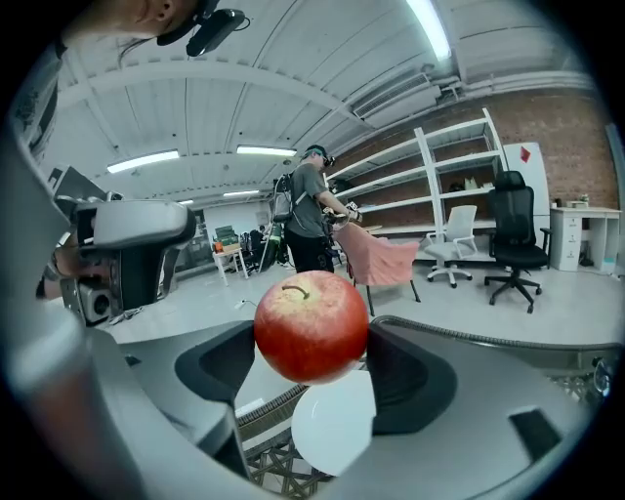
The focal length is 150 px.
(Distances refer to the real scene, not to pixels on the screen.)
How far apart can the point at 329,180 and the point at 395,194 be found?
1.316 m

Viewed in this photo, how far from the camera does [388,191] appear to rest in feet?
8.100

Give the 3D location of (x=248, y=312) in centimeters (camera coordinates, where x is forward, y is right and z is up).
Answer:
(167.7, -82.5, -80.5)

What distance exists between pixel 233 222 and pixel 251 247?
1.736m

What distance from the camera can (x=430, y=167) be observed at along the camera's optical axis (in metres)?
1.439

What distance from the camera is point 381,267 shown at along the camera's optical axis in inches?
44.64

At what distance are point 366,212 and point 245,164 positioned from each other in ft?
10.060

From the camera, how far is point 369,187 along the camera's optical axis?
2.355m

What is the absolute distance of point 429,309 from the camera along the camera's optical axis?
1.010 m

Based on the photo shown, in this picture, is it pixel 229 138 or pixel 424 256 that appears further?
pixel 229 138

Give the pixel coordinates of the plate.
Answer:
(332, 425)

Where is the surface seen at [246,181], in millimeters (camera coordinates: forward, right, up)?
(4111, -2100, 2086)

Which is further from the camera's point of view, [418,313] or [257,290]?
[257,290]

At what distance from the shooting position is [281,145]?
2743mm

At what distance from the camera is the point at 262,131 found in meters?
2.119

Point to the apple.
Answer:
[311,325]

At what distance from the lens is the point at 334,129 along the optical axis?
8.160 ft

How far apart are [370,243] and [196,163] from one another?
354.1 centimetres
